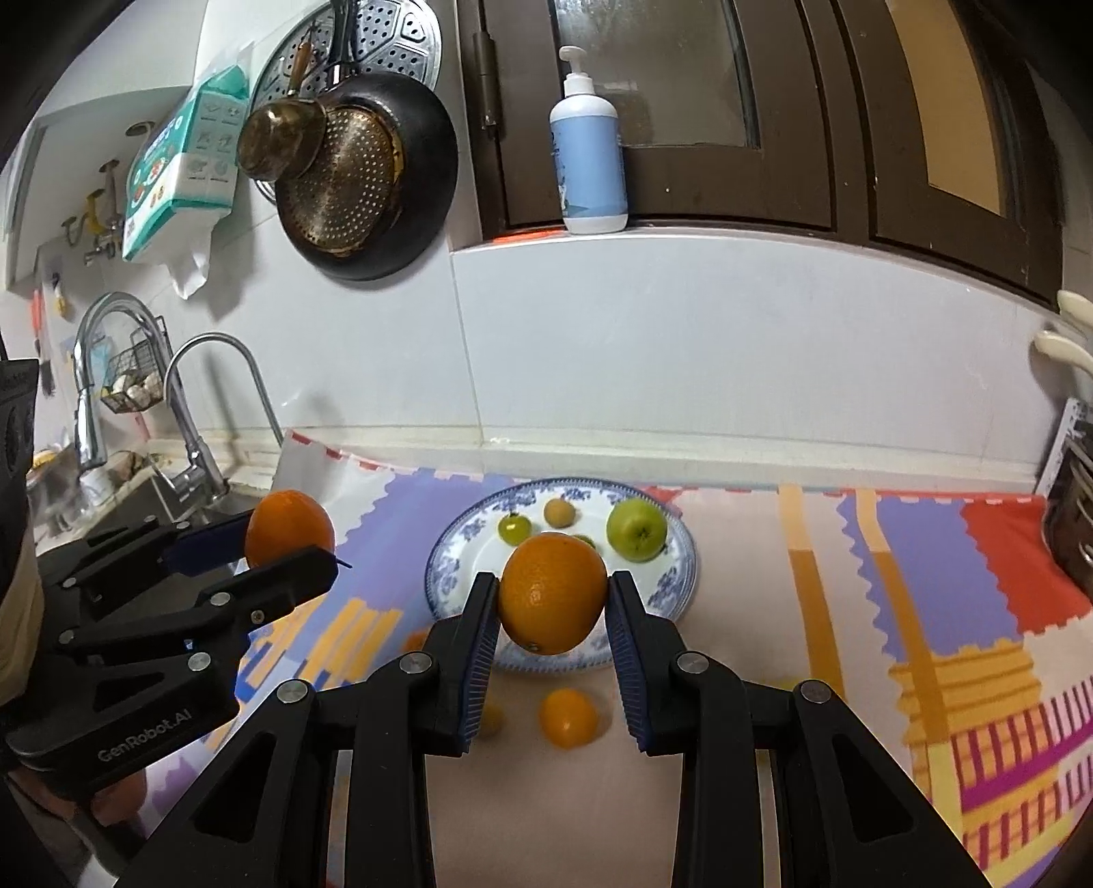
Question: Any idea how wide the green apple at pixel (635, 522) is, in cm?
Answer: 4.8 cm

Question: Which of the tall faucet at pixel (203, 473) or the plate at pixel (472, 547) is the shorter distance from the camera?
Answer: The plate

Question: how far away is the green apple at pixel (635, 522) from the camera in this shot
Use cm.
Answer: 31.5 cm

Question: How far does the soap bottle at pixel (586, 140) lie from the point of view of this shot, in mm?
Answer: 268 mm

